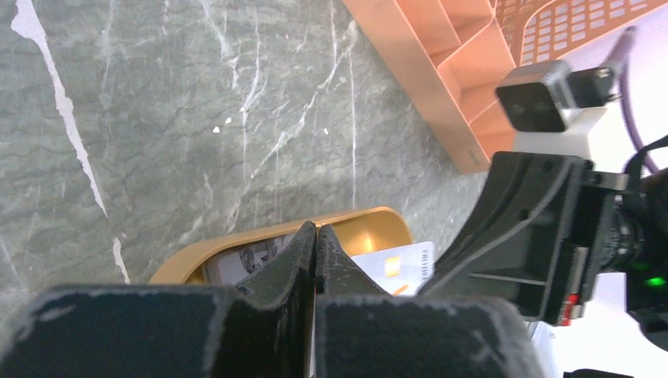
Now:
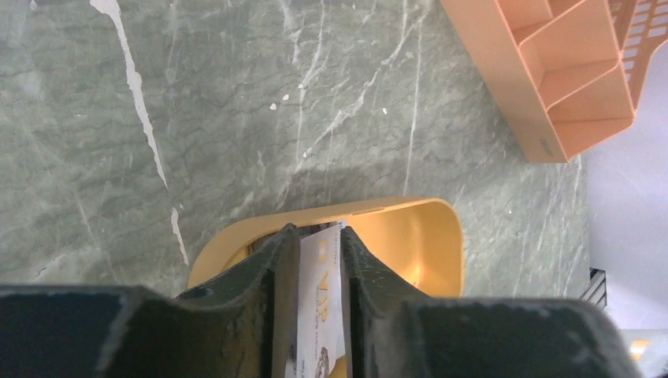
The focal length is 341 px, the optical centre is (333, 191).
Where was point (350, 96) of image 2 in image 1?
[291, 118]
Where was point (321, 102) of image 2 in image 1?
[263, 124]
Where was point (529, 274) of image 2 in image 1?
hidden
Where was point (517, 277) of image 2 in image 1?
hidden
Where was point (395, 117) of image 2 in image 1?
[337, 137]
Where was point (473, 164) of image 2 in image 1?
[412, 177]
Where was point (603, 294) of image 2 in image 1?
hidden
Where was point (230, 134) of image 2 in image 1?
[173, 158]
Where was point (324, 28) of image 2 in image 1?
[260, 55]
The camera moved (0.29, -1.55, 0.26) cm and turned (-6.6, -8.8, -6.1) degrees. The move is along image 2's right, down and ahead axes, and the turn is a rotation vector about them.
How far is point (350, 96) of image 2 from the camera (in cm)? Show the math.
In image 1: (291, 118)
Lens distortion: small
Without the rotation = (291, 118) rotated by (6.6, 8.8, 6.1) degrees = (353, 75)
Disparity in y = 75 − 96 = -21 px
Pixels from centre = 75 − 191 = -116 px
Depth = (focal length × move down − pixels from centre × move ahead) ÷ disparity = (341 × (-1.55) − (-116) × 0.26) ÷ (-21) = (-528.55 − (-30.16)) ÷ (-21) = -498.39 ÷ (-21) = 23.7 cm
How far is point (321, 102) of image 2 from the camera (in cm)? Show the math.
In image 1: (263, 124)
Lens distortion: small
Without the rotation = (263, 124) rotated by (6.6, 8.8, 6.1) degrees = (325, 79)
Disparity in y = 79 − 102 = -23 px
Pixels from centre = 79 − 191 = -112 px
Depth = (focal length × move down − pixels from centre × move ahead) ÷ disparity = (341 × (-1.55) − (-112) × 0.26) ÷ (-23) = (-528.55 − (-29.12)) ÷ (-23) = -499.43 ÷ (-23) = 21.7 cm
